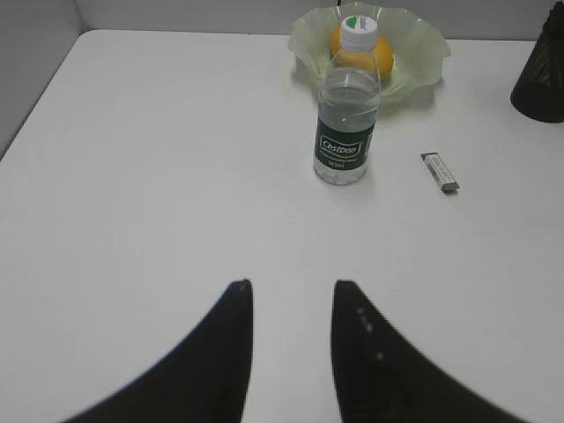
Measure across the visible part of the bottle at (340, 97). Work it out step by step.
Real size ≈ 5.7 cm
Opposite edges: (320, 93), (378, 106)
Size in pixels = sqrt((378 - 320)^2 + (106 - 93)^2) = 59 px
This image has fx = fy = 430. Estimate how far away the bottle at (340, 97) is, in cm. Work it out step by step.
Distance from the camera = focal length * real size / size in pixels = 430 * 5.7 / 59 = 41.5 cm
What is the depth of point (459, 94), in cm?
59.6
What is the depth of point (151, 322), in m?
0.366
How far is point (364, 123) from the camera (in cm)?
41.6
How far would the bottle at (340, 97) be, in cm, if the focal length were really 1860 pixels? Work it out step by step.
Distance from the camera = focal length * real size / size in pixels = 1860 * 5.7 / 59 = 179.7 cm
